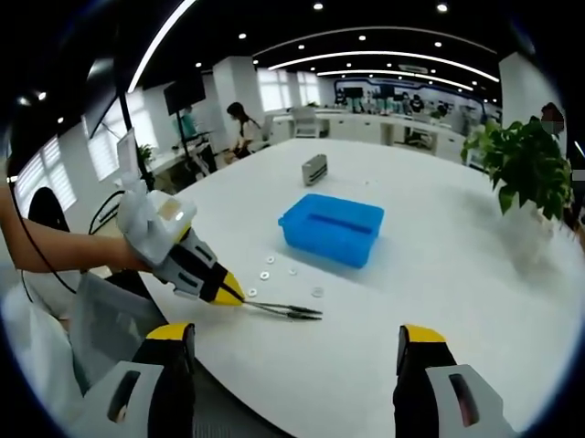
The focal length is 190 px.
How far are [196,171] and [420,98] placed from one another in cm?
550.3

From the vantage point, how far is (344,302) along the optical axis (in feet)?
0.843

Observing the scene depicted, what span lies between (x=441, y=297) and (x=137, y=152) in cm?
113.8

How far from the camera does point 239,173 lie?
74.4 centimetres

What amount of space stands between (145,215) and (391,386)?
0.310 metres

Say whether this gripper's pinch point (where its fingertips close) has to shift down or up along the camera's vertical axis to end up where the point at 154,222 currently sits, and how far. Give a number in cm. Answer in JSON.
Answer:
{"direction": "up", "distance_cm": 7.2}

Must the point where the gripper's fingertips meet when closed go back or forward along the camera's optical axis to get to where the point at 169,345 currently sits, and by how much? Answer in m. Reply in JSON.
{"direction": "back", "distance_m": 0.055}

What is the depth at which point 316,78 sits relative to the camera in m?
5.193

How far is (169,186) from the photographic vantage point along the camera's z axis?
93.71 inches

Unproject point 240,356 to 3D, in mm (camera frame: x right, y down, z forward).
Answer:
(-69, 158, 207)

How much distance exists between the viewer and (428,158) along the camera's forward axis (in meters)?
0.730

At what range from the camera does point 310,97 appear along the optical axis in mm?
5611

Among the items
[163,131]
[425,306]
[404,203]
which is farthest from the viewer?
[163,131]

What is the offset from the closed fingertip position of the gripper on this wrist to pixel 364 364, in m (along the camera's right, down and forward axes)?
(0.079, 0.094, 0.056)

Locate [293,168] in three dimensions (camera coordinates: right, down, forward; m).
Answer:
(-0.003, -0.247, 0.702)

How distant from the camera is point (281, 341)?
22.2 cm

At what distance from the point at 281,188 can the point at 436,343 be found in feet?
1.820

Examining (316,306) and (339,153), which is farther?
(339,153)

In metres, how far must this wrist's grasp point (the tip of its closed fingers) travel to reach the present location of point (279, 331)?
0.131

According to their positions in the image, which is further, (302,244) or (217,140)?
(217,140)

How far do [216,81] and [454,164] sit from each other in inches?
185.11

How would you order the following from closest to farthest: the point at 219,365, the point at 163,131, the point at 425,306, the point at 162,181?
the point at 219,365
the point at 425,306
the point at 162,181
the point at 163,131

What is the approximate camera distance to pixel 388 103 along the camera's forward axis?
13.131 ft

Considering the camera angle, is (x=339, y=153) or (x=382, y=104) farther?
(x=382, y=104)

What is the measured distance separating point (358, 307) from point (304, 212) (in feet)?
0.754

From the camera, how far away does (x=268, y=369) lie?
193 mm

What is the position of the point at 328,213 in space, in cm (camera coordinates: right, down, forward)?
(7.2, -4.2, 40.3)
